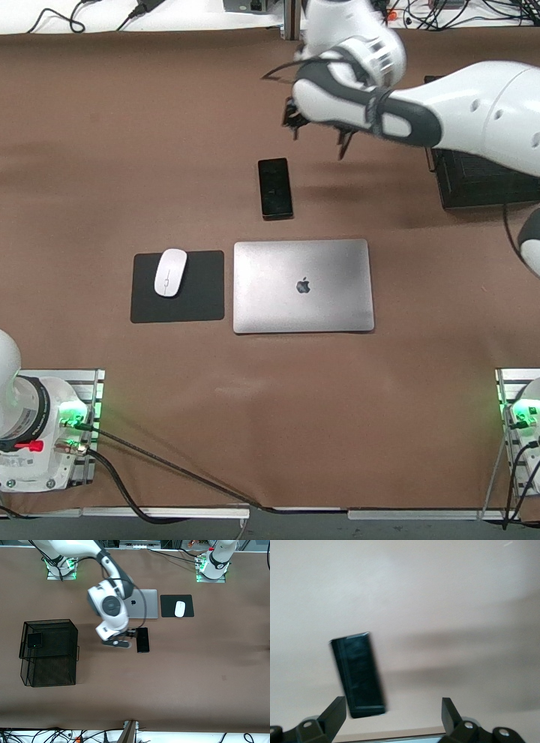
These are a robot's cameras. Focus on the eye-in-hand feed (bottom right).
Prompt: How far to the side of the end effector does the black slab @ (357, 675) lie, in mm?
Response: 79 millimetres left.

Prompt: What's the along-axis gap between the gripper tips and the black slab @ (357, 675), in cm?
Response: About 14.2 centimetres.

